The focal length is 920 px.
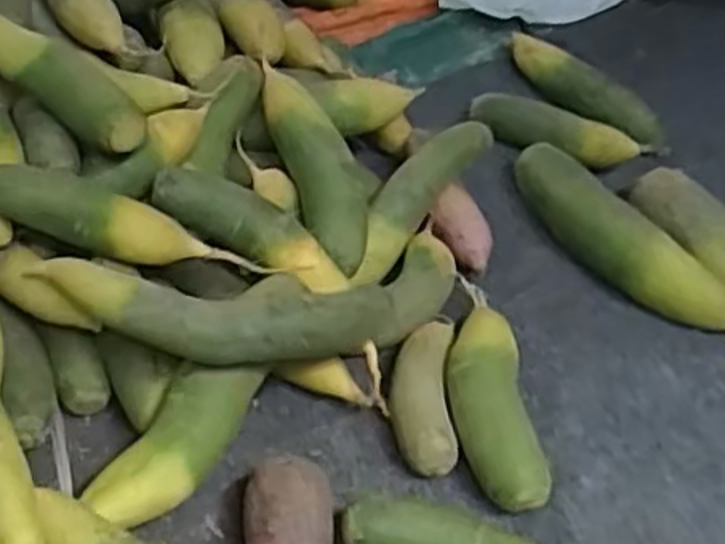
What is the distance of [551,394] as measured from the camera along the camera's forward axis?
84.2 centimetres

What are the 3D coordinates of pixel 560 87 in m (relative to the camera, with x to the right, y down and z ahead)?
(0.241, -0.231, 1.173)

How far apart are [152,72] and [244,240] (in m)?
0.21

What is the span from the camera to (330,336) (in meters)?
0.72

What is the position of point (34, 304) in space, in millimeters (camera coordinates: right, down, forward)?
(-276, 29, 747)

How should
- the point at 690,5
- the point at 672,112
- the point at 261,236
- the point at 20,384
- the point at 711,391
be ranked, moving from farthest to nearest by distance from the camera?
the point at 690,5 → the point at 672,112 → the point at 711,391 → the point at 261,236 → the point at 20,384

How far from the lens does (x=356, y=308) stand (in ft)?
2.42

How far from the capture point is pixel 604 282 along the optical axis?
3.083 feet

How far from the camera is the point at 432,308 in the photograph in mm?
858

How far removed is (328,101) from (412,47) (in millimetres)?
306

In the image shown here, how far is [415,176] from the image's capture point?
918mm

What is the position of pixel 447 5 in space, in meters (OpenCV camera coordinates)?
(0.115, -0.367, 1.268)

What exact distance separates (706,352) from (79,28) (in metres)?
0.68

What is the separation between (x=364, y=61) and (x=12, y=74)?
0.50 m

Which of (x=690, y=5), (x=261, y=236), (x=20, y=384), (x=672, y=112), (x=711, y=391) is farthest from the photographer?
(x=690, y=5)

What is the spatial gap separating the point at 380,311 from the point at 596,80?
0.53 meters

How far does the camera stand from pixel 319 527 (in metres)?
0.67

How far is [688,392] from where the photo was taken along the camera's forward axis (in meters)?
0.89

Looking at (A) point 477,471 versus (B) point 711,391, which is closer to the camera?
(A) point 477,471

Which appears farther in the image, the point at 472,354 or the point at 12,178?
the point at 472,354

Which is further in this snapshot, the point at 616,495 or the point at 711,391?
the point at 711,391

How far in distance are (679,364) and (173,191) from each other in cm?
48.5

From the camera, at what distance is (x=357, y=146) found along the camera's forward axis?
1.06 meters
